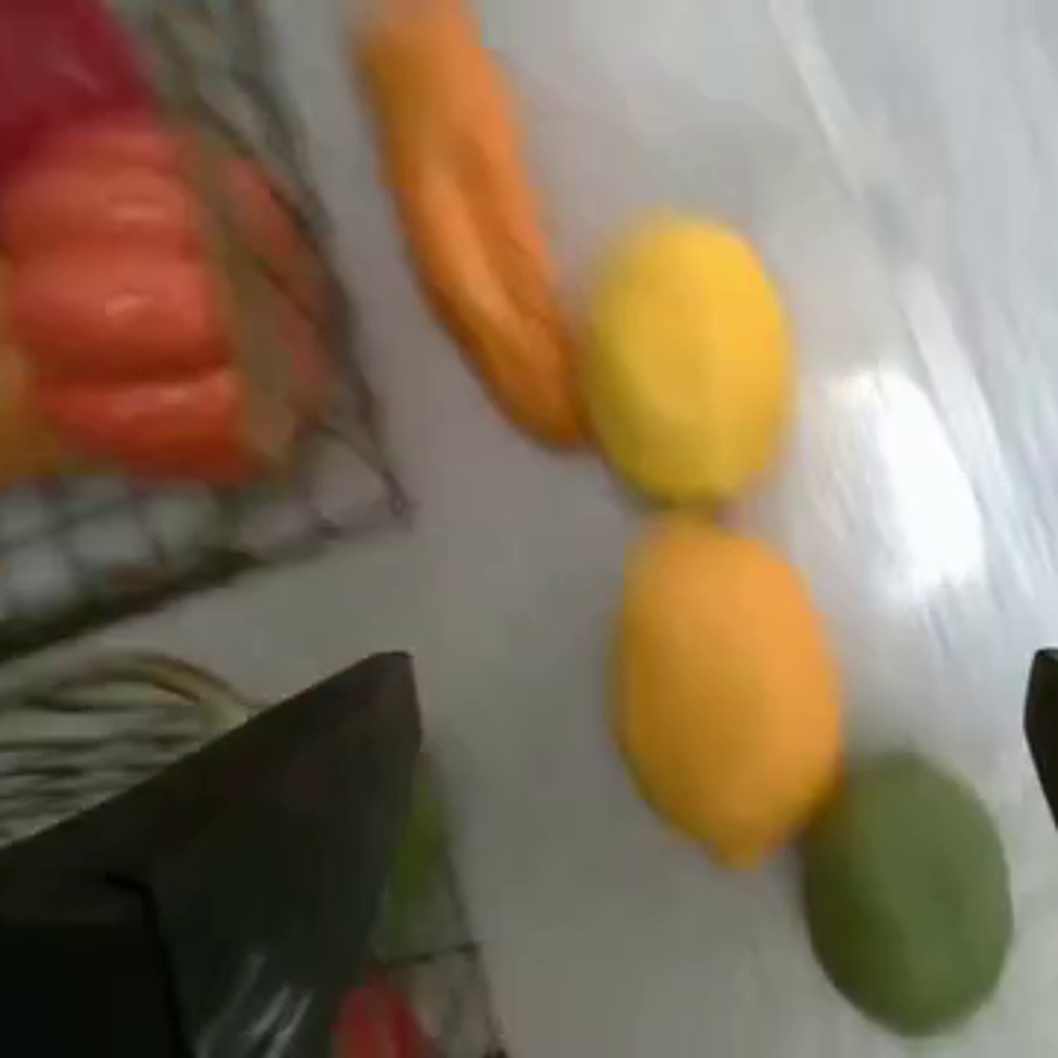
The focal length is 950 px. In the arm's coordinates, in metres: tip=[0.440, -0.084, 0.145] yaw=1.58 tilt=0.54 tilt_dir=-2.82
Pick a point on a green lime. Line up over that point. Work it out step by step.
Green lime: at (909, 889)
Spot straight below the gripper: (763, 686)
Gap right in the picture ≈ 0.031 m
Gap up in the picture ≈ -0.044 m
Picture right, in the arm's axes = (cos(yaw), sin(yaw)) = (cos(1.58), sin(1.58)) = (-0.009, 1.000)
Picture up, in the arm's axes = (-sin(yaw), cos(yaw)) = (-1.000, -0.009)
Move = gap right × picture right + gap up × picture up = 0.031 × (-0.009, 1.000) + (-0.044) × (-1.000, -0.009) = (0.044, 0.031) m
Goal = tip + move = (0.440, -0.084) + (0.044, 0.031) = (0.484, -0.053) m
Length of the move = √(0.044² + 0.031²) = 0.054 m
Already lined up (within 0.02 m)? 0.054 ≥ 0.02, so no
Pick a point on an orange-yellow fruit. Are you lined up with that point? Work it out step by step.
Orange-yellow fruit: at (724, 683)
Spot straight below the gripper: (763, 686)
Gap right in the picture ≈ -0.009 m
Gap up in the picture ≈ 0.000 m
Picture right, in the arm's axes = (cos(yaw), sin(yaw)) = (cos(1.58), sin(1.58)) = (-0.009, 1.000)
Picture up, in the arm's axes = (-sin(yaw), cos(yaw)) = (-1.000, -0.009)
Move = gap right × picture right + gap up × picture up = -0.009 × (-0.009, 1.000) + 0.000 × (-1.000, -0.009) = (0.000, -0.009) m
Goal = tip + move = (0.440, -0.084) + (0.000, -0.009) = (0.440, -0.093) m
Length of the move = √(0.000² + (-0.009)²) = 0.009 m
Lined up (within 0.02 m)? 0.009 < 0.02, so yes
